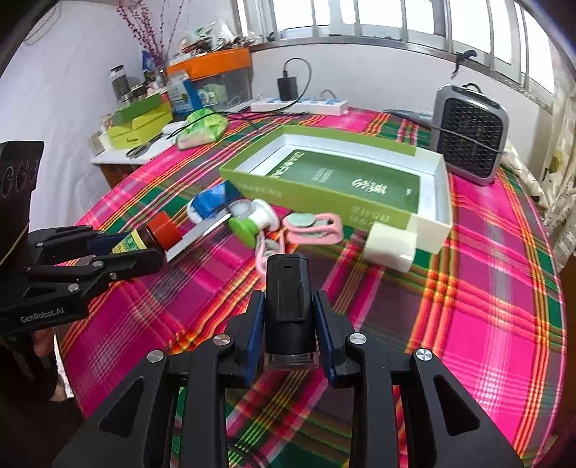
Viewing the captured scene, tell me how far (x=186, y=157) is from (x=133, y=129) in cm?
34.0

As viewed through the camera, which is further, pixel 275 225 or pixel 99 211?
pixel 99 211

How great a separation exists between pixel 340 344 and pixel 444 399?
0.046 metres

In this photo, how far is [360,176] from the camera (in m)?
0.250

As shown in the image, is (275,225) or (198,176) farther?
(198,176)

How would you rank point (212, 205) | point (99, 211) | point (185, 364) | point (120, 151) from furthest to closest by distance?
point (120, 151) > point (99, 211) > point (212, 205) > point (185, 364)

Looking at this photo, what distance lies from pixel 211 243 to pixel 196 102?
2.165 feet

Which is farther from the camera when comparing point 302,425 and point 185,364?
point 302,425

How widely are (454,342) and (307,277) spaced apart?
121 millimetres

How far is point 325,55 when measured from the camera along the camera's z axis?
500 millimetres

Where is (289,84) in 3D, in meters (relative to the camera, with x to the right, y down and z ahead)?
(0.007, -0.392, 0.452)

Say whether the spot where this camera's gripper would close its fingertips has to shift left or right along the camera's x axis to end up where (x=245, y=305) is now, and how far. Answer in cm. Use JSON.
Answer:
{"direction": "left", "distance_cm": 3.2}

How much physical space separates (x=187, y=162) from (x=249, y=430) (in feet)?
1.299

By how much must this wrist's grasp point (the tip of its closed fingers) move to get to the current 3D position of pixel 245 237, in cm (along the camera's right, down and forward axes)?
(-3.4, -4.0, 4.9)

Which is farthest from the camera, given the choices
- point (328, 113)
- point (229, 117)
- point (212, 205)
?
point (229, 117)

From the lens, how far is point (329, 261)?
17.8 centimetres

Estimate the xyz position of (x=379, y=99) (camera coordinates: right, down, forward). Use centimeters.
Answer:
(28.2, -43.2, 53.1)

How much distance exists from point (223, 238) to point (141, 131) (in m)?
0.568

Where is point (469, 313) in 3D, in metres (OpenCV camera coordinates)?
(0.144, 0.056, 0.124)

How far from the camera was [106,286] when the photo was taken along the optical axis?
10.3 centimetres

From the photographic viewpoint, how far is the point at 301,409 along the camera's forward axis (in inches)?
4.12

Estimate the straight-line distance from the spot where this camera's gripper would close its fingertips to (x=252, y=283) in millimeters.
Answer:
51

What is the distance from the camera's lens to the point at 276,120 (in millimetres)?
446

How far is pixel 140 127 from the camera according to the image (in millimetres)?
486

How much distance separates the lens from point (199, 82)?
552 millimetres

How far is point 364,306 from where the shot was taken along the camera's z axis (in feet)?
0.481

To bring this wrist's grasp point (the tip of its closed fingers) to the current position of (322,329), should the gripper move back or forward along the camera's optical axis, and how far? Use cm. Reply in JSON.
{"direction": "back", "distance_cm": 4.3}
